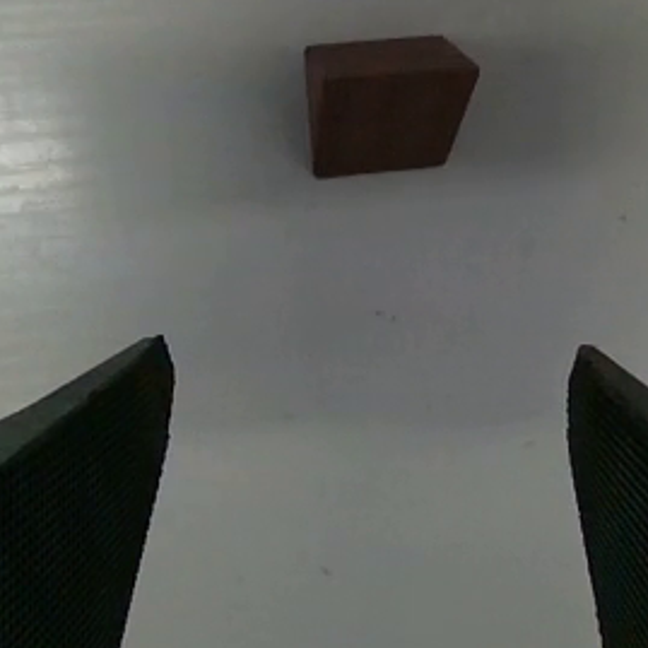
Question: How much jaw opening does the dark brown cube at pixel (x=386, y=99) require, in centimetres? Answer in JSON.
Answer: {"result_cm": 3.1}

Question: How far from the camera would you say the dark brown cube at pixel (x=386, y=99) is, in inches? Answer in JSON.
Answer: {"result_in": 7.0}

